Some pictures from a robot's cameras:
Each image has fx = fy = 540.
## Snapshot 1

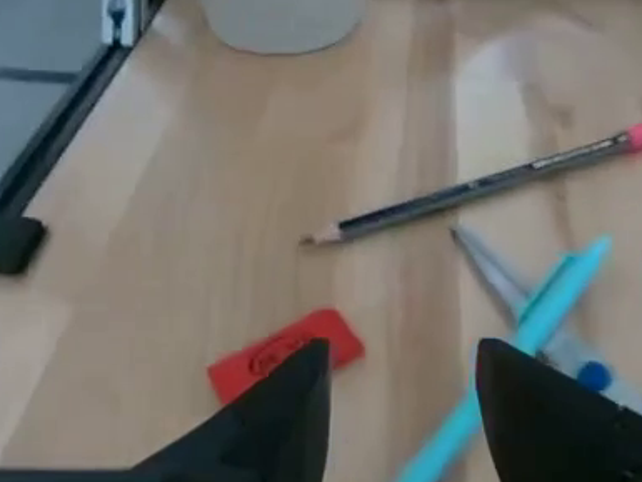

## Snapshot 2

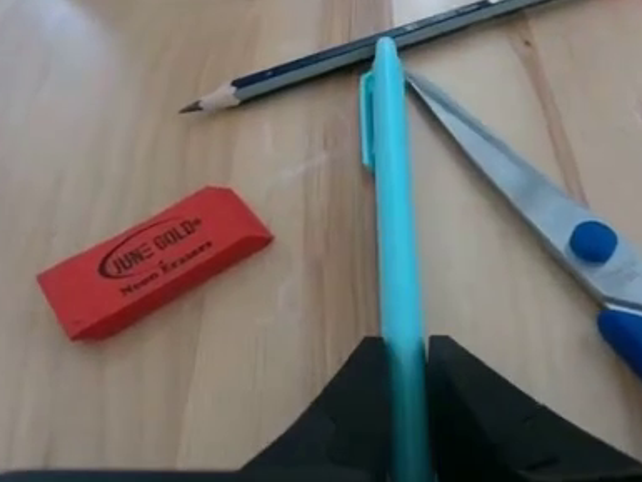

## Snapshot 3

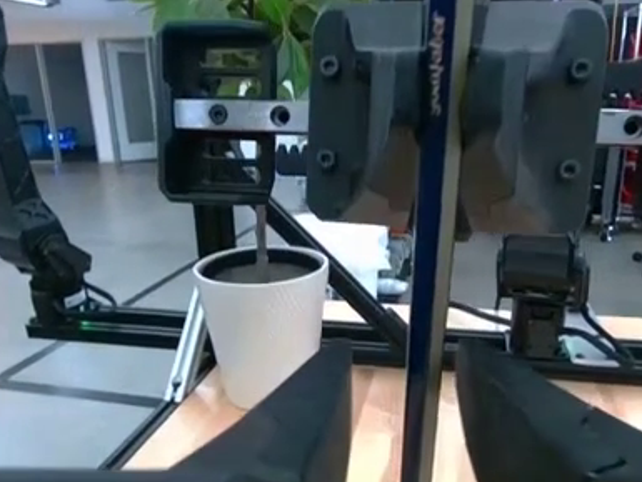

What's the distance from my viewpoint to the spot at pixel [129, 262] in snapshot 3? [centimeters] Maybe 358.0cm.
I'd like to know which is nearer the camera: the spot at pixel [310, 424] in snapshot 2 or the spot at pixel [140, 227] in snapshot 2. The spot at pixel [310, 424] in snapshot 2, by the look of it.
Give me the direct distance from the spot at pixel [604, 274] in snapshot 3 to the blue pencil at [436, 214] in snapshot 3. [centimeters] roughly 360.4cm
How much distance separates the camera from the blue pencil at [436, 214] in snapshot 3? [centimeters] I'd estimate 9.3cm.
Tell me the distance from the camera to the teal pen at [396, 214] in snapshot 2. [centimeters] Depth: 11.4cm.
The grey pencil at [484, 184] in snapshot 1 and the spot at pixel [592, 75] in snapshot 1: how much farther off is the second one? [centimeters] 5.7cm farther.
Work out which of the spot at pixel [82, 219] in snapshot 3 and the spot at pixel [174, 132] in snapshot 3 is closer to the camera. That would be the spot at pixel [174, 132] in snapshot 3.
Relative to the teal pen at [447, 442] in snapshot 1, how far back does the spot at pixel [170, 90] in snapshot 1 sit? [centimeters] About 13.7cm.
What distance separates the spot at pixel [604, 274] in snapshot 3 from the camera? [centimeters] Approximately 324.1cm.
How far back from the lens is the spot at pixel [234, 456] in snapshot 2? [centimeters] It's roughly 9.5cm from the lens.
